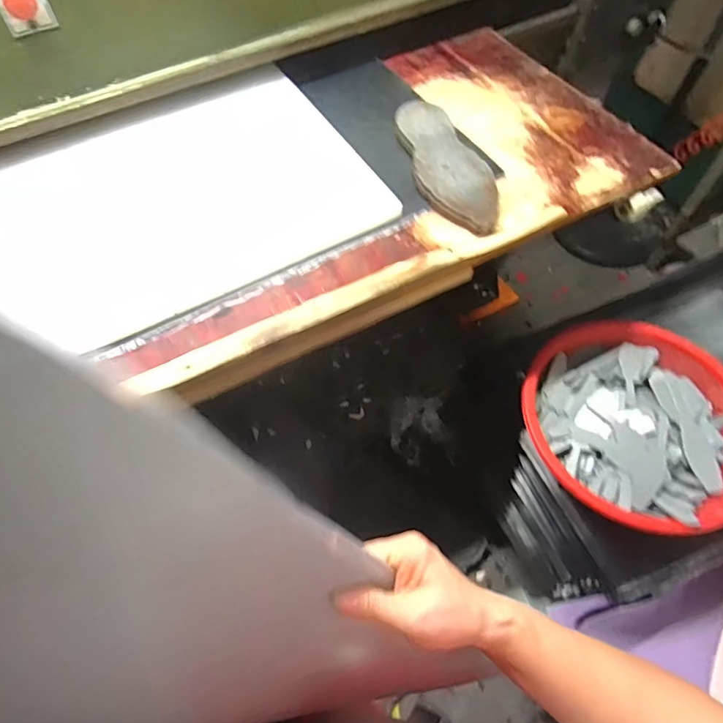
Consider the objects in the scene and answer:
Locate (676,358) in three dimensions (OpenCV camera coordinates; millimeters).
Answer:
(612, -2, 988)

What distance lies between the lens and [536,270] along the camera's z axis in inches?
71.12

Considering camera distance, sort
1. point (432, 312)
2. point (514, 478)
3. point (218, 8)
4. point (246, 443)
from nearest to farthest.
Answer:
point (218, 8) < point (514, 478) < point (246, 443) < point (432, 312)

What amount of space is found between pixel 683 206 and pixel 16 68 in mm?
1851

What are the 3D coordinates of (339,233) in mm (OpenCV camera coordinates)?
(-39, -192, 733)

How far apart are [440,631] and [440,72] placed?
916 millimetres

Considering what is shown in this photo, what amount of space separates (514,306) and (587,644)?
1499mm

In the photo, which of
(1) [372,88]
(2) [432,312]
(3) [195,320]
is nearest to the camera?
(3) [195,320]

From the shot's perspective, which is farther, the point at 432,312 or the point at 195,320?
the point at 432,312

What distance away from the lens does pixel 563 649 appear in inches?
13.15

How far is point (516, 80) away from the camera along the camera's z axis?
875 millimetres

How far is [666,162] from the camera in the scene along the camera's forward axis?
0.763 meters

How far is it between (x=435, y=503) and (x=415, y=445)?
0.177m

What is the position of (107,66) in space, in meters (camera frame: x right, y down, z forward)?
(-0.385, -0.440, 0.711)

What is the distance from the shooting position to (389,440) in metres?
1.474

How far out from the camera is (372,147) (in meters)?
0.753

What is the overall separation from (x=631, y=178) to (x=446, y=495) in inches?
37.65

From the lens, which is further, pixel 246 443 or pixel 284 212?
pixel 246 443

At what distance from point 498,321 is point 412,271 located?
44.91 inches

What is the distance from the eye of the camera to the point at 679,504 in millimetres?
829

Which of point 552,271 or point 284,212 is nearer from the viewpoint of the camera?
point 284,212

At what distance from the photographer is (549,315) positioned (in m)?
1.735

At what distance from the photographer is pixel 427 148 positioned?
2.432 ft
